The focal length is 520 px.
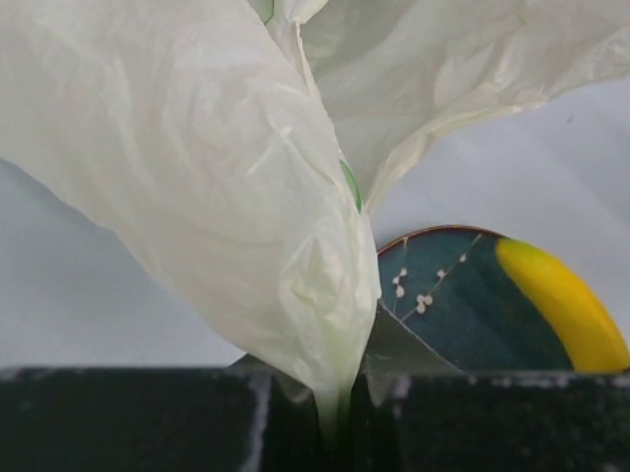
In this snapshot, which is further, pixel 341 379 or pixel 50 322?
pixel 50 322

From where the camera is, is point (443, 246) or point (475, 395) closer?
point (475, 395)

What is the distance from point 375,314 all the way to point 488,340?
0.984 feet

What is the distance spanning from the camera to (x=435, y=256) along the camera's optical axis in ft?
1.224

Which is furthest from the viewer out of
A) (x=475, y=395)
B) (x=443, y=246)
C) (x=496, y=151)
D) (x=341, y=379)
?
(x=496, y=151)

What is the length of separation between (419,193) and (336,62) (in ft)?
0.382

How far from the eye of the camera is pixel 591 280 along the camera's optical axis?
0.418 m

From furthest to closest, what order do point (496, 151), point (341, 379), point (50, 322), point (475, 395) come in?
point (496, 151)
point (50, 322)
point (341, 379)
point (475, 395)

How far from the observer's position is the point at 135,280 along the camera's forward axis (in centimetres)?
34.5

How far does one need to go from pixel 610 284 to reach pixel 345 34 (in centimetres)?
29.6

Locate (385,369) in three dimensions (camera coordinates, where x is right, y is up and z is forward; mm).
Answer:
(11, -20, 80)

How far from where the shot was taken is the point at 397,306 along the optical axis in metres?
0.366

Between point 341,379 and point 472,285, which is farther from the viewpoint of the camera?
point 472,285

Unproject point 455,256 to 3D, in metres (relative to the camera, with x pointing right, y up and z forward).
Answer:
(0.103, -0.015, 0.377)

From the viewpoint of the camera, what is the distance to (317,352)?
89 millimetres

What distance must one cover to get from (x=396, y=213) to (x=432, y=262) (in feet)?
0.154

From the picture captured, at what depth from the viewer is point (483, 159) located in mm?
419

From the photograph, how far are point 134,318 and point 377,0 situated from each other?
0.280m

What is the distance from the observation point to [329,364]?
86mm

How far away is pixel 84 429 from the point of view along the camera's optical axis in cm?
3.4

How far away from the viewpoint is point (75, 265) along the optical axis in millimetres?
340

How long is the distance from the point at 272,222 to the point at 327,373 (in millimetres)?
33

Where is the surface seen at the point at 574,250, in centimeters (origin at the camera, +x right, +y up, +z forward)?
(21.5, -1.2, 41.9)
